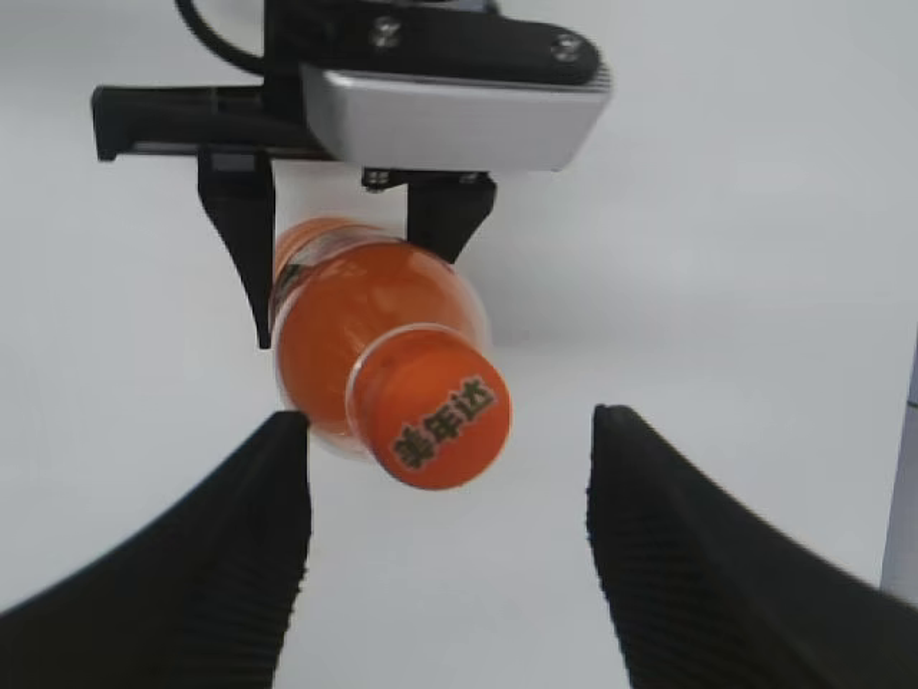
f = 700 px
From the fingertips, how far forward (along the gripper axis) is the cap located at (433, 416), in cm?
1.8 cm
